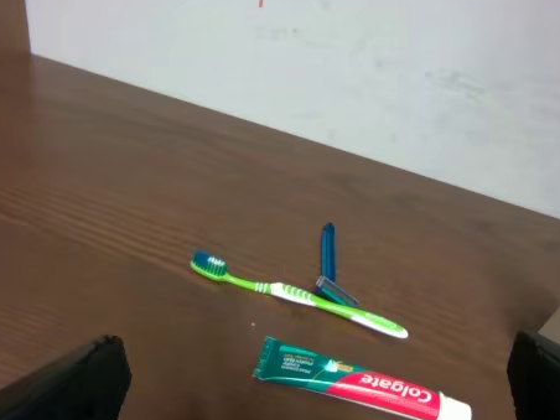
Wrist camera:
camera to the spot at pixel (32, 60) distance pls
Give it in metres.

About 0.647 m

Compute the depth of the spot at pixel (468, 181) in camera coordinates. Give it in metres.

About 0.587 m

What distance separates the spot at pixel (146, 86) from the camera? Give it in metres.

About 0.643 m

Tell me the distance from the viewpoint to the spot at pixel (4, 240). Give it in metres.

About 0.325 m

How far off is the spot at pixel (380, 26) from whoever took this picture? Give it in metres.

About 0.516 m

